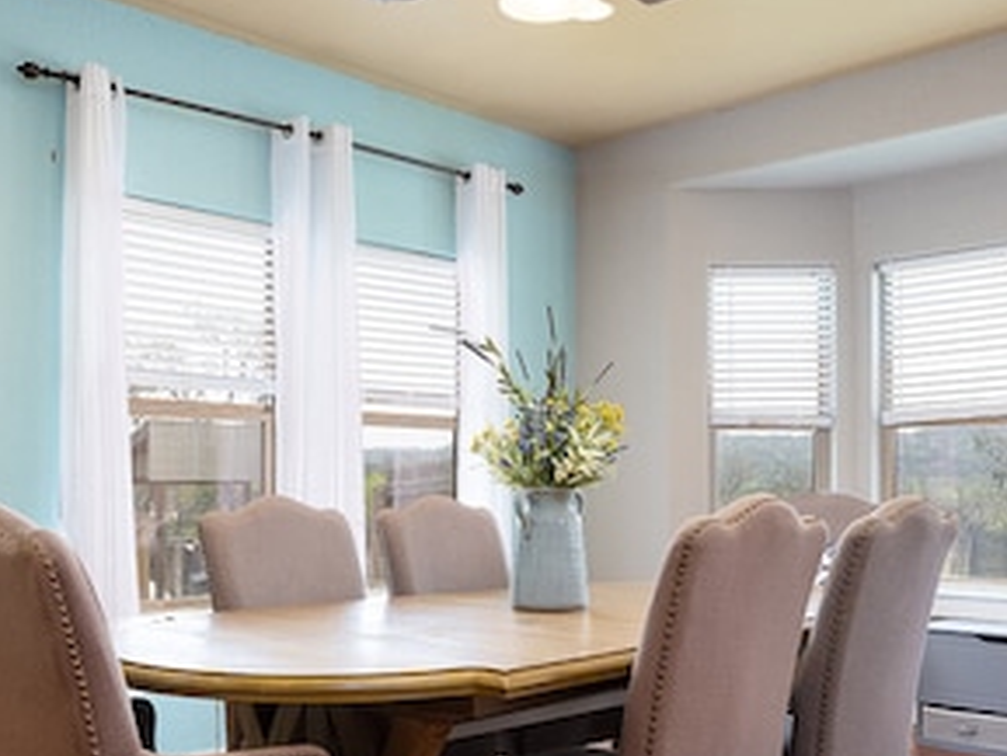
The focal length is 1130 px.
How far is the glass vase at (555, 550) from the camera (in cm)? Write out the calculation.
Endpoints: (550, 488), (550, 613)
Physical span ≈ 29.3 cm
Span in pixels = 613 - 488 = 125 px
Depth = focal length * physical span / span in pixels = 1130 * 29.3 / 125 = 264.9 cm
